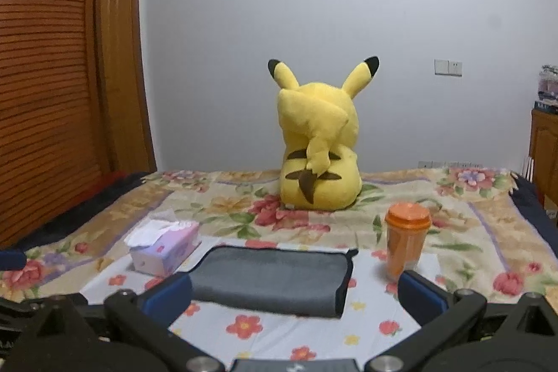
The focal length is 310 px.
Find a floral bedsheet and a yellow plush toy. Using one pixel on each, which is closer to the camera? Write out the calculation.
Floral bedsheet: pixel (488, 250), depth ≈ 62.4 cm
Yellow plush toy: pixel (317, 114), depth ≈ 78.2 cm
Comparison: 62.4 < 78.2
Closer to the camera: floral bedsheet
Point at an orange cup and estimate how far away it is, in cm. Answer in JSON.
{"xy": [408, 221], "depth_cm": 48.8}
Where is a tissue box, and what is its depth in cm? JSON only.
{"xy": [160, 259], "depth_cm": 55.8}
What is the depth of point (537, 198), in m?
0.853
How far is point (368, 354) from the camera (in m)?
0.390
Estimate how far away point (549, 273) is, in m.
0.500
